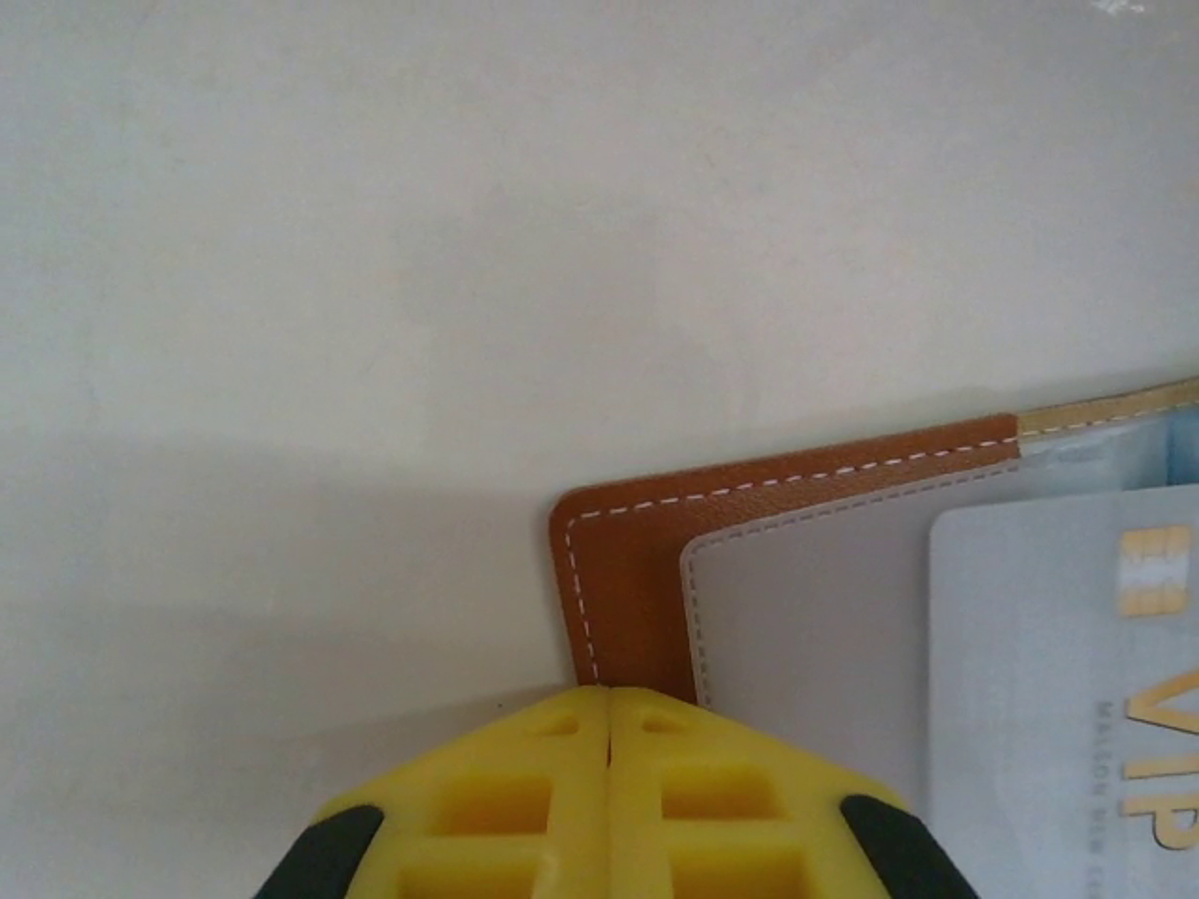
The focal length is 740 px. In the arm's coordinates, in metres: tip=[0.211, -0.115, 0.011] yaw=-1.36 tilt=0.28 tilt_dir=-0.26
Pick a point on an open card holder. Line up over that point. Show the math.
Open card holder: pixel (628, 562)
Going straight down, the gripper lands at: (612, 722)
Error right in the picture ≈ 0.003 m
Error up in the picture ≈ 0.022 m
Picture right, in the arm's axes = (cos(yaw), sin(yaw)) = (cos(-1.36), sin(-1.36)) = (0.209, -0.978)
Picture up, in the arm's axes = (-sin(yaw), cos(yaw)) = (0.978, 0.209)
Move = error right · picture right + error up · picture up = 0.003 · (0.209, -0.978) + 0.022 · (0.978, 0.209) = (0.022, 0.002) m
New position = tip + move = (0.211, -0.115) + (0.022, 0.002) = (0.233, -0.113) m
Length of the move = √(0.022² + 0.002²) = 0.022 m
Already lined up (within 0.02 m)? 0.022 ≥ 0.02, so no
